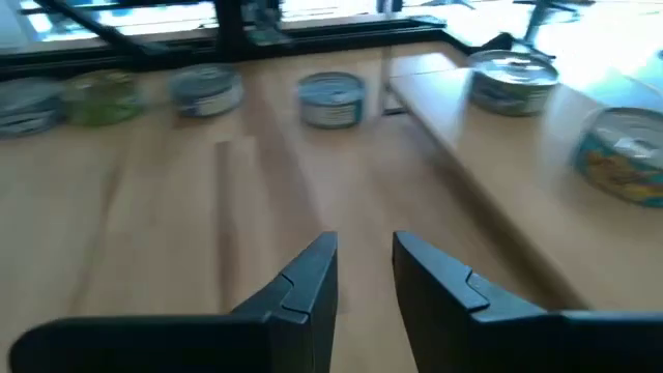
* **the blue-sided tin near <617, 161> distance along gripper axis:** 14 cm
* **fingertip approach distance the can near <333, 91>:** 32 cm
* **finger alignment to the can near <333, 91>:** left by 2 cm; up by 2 cm
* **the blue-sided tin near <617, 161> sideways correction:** right by 19 cm
